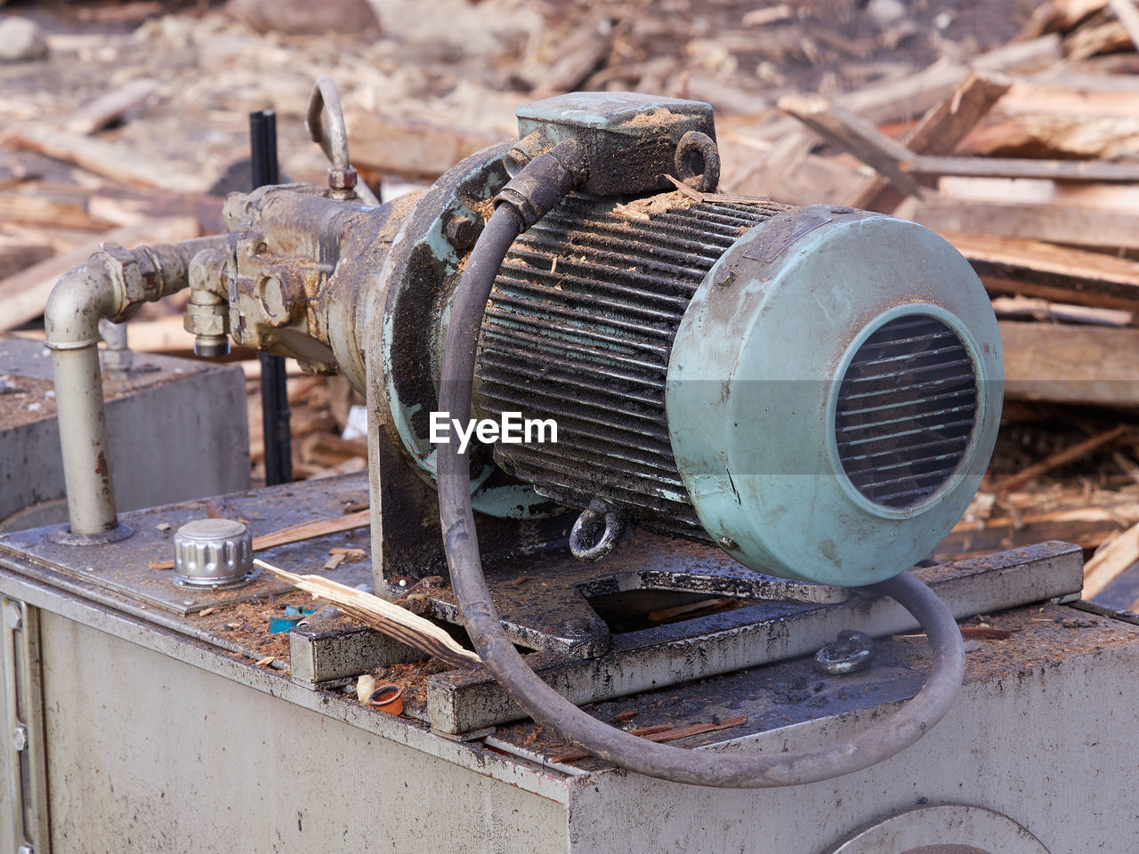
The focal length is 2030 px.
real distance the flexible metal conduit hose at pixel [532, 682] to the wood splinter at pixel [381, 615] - 0.22m
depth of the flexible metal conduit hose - 1.54m
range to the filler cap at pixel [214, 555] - 1.90m
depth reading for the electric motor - 1.53m
